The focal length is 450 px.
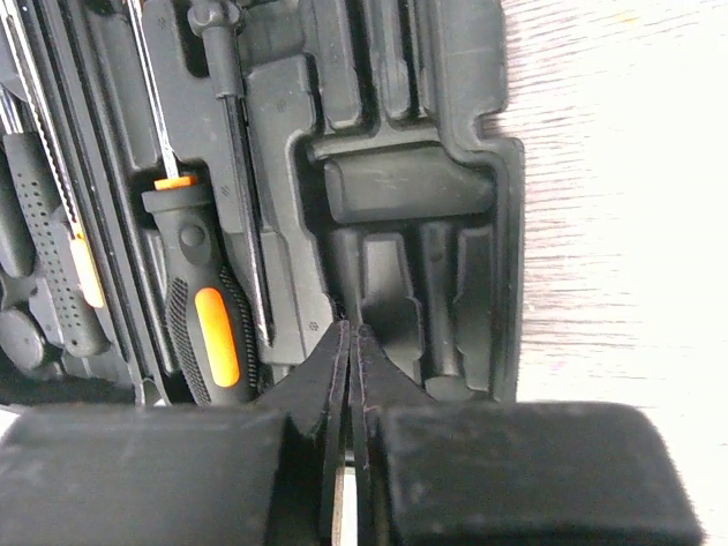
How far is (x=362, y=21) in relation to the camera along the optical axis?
0.412 feet

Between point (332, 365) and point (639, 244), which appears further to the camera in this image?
point (639, 244)

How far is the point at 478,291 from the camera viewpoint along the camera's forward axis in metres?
0.132

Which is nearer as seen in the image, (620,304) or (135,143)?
(620,304)

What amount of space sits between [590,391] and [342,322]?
0.290 feet

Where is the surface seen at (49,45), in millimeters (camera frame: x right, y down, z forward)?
(-114, -83, 162)

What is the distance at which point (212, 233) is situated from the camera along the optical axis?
0.165 metres

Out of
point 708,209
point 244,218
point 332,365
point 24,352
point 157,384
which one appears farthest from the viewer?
point 24,352

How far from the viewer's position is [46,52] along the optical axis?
0.161m

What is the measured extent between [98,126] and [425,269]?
12.8cm

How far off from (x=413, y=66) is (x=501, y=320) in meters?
0.075

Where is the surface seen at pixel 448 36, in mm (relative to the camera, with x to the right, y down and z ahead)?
(20, -56, 108)

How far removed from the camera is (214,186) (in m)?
0.155

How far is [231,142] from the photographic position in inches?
5.80

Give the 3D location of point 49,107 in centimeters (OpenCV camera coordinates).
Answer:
(-11.9, -6.2, 16.8)

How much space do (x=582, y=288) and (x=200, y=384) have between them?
142mm

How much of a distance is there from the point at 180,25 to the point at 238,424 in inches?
6.08

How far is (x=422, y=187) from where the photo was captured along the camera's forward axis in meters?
0.136

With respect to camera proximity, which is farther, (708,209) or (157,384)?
(157,384)

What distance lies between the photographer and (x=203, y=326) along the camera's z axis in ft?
0.538

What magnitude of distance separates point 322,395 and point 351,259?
0.227ft

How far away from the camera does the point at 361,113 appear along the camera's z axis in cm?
12.9

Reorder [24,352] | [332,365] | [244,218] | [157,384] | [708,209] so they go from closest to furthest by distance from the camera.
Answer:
[332,365] → [708,209] → [244,218] → [157,384] → [24,352]
